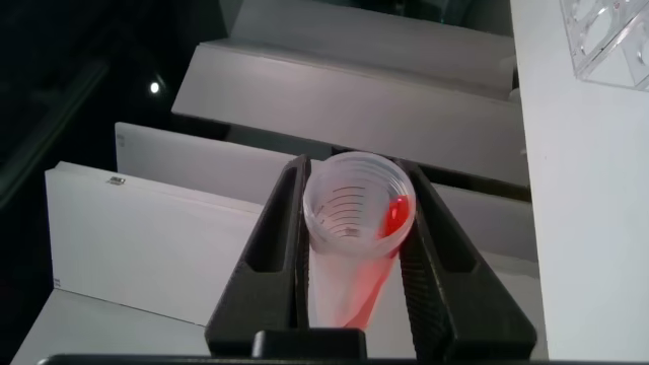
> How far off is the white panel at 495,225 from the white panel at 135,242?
about 113.9 centimeters
